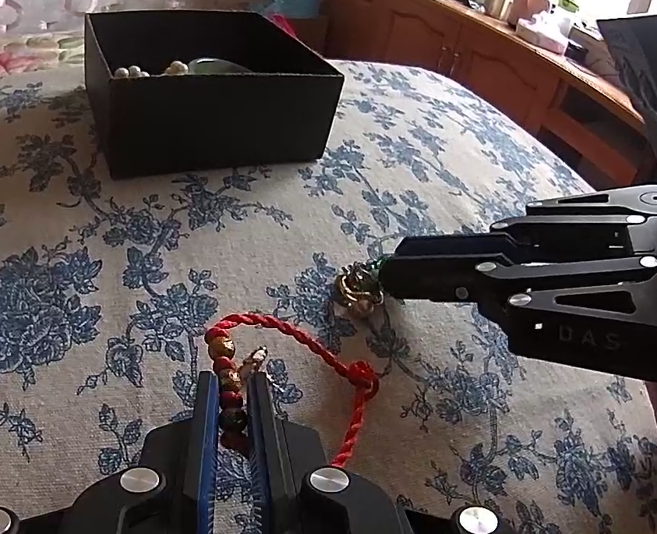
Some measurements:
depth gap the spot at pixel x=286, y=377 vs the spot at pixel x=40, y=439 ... 4.8 cm
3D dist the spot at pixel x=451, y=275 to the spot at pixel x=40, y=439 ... 15.7 cm
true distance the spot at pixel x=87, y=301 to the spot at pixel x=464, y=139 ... 32.3 cm
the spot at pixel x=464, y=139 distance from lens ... 38.4 cm
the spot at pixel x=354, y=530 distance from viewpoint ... 6.6 cm
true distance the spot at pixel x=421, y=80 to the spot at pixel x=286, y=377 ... 40.0 cm
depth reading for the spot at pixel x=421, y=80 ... 47.4 cm
